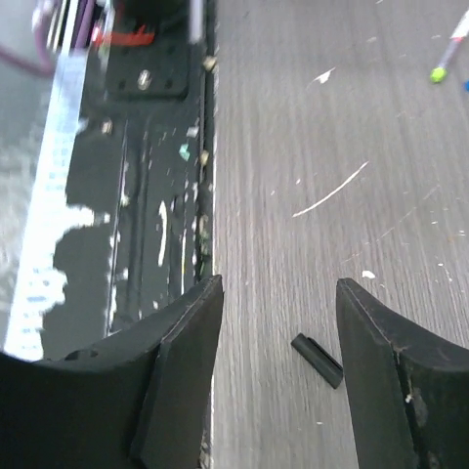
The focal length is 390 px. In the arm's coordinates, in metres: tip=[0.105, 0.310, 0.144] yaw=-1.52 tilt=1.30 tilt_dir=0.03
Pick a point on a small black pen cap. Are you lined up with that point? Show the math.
Small black pen cap: at (305, 346)
Spot straight below the gripper: (270, 341)
Offset right in the image ≈ 0.024 m
Offset up in the image ≈ -0.004 m
Image right, in the arm's axes = (cos(yaw), sin(yaw)) = (cos(-1.52), sin(-1.52)) = (0.051, -0.999)
Image up, in the arm's axes = (-sin(yaw), cos(yaw)) = (0.999, 0.051)
Move = offset right · image right + offset up · image up = 0.024 · (0.051, -0.999) + (-0.004) · (0.999, 0.051) = (-0.003, -0.024) m
New position = tip + move = (0.105, 0.310) + (-0.003, -0.024) = (0.102, 0.286) m
Distance to move = √((-0.003)² + (-0.024)²) = 0.024 m
Lined up (within 0.02 m)? 0.024 ≥ 0.02, so no
